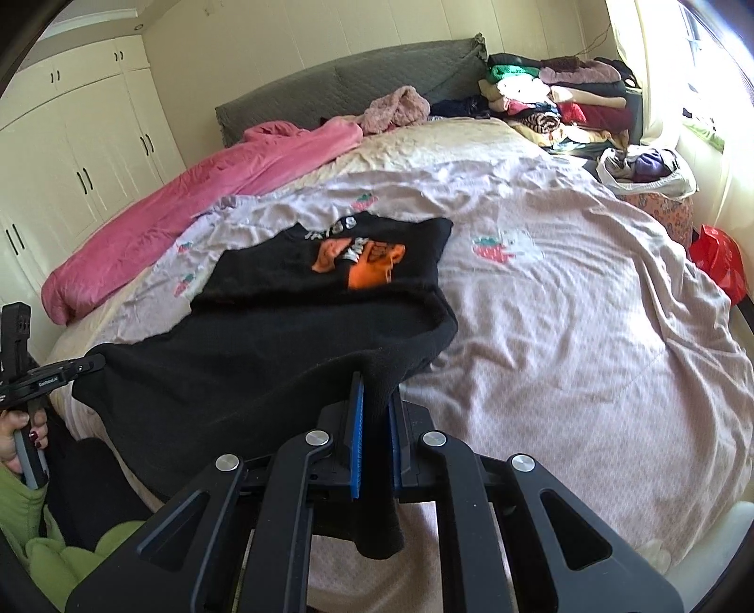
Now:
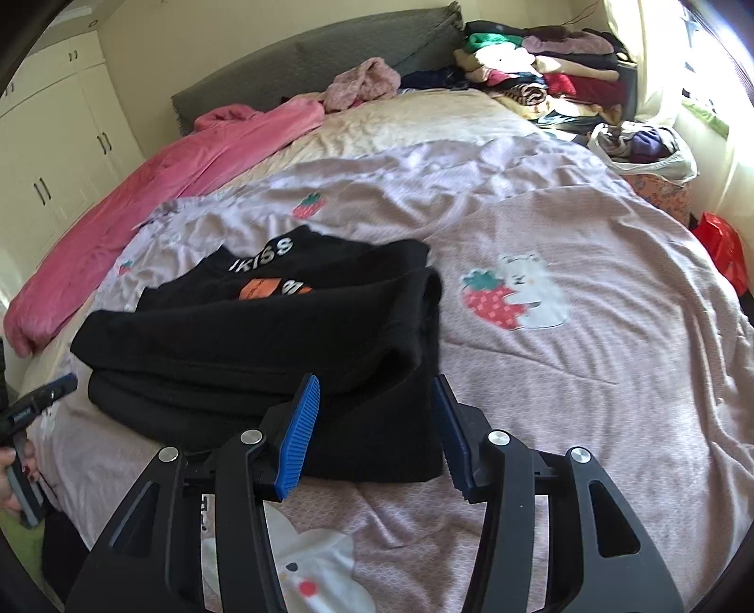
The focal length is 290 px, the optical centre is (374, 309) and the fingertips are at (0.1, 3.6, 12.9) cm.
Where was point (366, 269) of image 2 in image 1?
[413, 232]
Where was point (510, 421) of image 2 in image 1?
[503, 300]
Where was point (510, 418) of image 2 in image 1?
[502, 299]
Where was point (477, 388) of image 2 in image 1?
[482, 286]
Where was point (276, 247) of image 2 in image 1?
[345, 222]
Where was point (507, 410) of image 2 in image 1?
[500, 296]
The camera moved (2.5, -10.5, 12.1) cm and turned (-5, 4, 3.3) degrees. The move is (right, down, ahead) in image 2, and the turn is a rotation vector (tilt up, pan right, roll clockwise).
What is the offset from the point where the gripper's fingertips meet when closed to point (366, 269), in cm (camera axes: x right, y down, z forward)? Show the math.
In image 1: (413, 232)
Lens distortion: small
With the camera's turn undone = (413, 232) rotated by (5, -4, -3.3) degrees = (388, 203)
Parallax in y = 203 - 269 = -66 px
Pixels from centre = 203 - 309 = -106 px
Depth = (focal length * move down - pixels from centre * move ahead) / parallax = (290 * (-10.5) - (-106) * 12.1) / (-66) = (-3045 - (-1282.6)) / (-66) = -1762.4 / (-66) = 26.7 cm
Right of the camera = (x - centre x) * depth / focal length = (366 - 374) * 26.7 / 290 = -0.7 cm
Down from the camera = (y - centre y) * depth / focal length = (269 - 309) * 26.7 / 290 = -3.7 cm
From the fingertips = (right, down, depth) - fingertips = (-0.7, -3.7, 26.7) - (0.1, 3.6, 12.9) = (-0.8, -7.3, 13.8) cm
Between the fingers? no
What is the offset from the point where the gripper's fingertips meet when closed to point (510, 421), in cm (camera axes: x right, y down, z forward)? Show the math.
In image 1: (503, 300)
Lens distortion: too large to triangulate
Estimated depth ~ 15.1 cm
Right of the camera ~ 8.2 cm
Down from the camera ~ 6.7 cm
From the fingertips = (right, down, depth) - fingertips = (8.2, 6.7, 15.1) - (0.1, 3.6, 12.9) = (8.1, 3.1, 2.2) cm
Between the fingers? no
